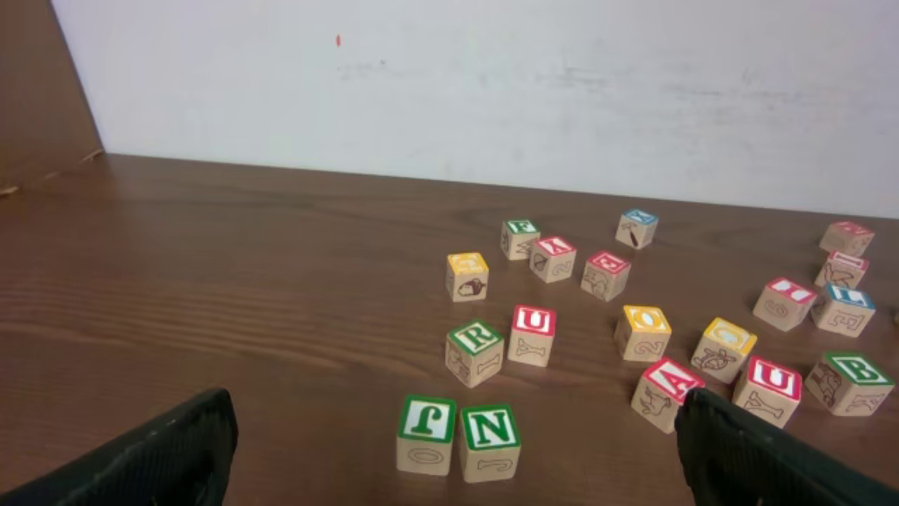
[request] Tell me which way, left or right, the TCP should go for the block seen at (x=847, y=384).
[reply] right
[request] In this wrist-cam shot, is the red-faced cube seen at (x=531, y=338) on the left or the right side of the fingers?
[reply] right
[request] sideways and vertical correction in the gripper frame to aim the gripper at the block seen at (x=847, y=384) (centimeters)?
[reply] right: 26.2, down: 13.8
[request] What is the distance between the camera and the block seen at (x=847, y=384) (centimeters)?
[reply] 30.0
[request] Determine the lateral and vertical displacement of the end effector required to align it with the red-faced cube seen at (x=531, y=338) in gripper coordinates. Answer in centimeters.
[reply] right: 5.6, down: 12.5
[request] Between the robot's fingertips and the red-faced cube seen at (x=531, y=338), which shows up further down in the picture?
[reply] the robot's fingertips
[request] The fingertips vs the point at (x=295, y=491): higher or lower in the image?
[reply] higher
